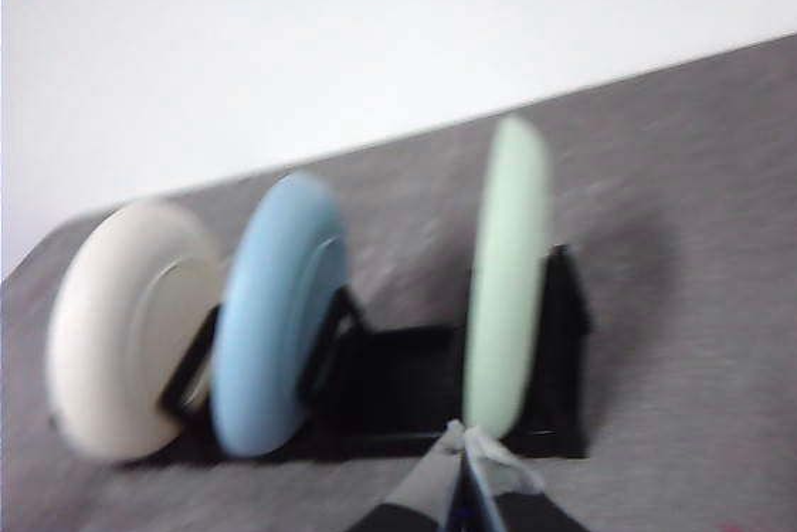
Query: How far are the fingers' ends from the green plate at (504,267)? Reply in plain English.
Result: About 17.3 cm from the green plate at (504,267).
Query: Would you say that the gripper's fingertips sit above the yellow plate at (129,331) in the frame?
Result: No.
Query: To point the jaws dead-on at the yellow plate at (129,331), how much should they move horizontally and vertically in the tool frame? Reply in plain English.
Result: You'd move 22.7 cm to the left and 9.1 cm down.
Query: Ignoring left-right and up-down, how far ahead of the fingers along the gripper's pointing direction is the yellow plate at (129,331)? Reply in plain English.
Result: Around 29.0 cm forward.
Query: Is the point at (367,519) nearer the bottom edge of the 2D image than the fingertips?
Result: Yes.
